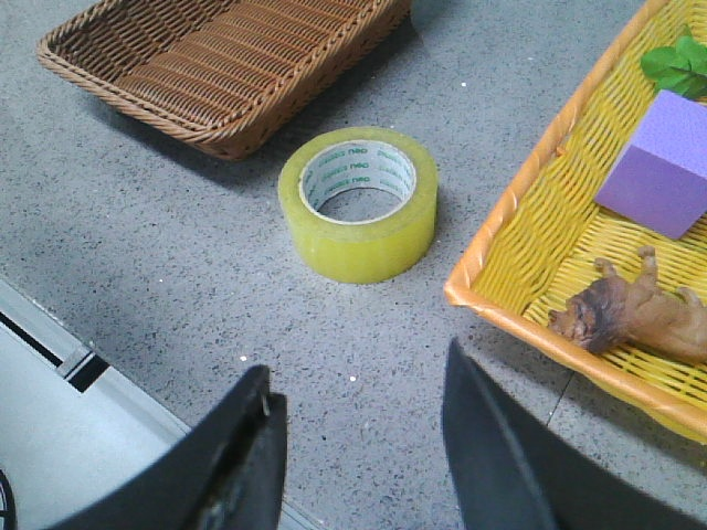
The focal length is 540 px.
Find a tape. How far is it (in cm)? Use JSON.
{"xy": [369, 251], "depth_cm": 35.2}
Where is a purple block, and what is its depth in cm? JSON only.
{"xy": [654, 187], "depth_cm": 34.7}
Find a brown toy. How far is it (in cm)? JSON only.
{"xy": [614, 311], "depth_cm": 30.5}
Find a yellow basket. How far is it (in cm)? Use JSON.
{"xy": [531, 254], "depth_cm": 33.9}
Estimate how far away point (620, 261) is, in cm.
36.1
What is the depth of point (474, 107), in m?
0.483
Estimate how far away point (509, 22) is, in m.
0.557
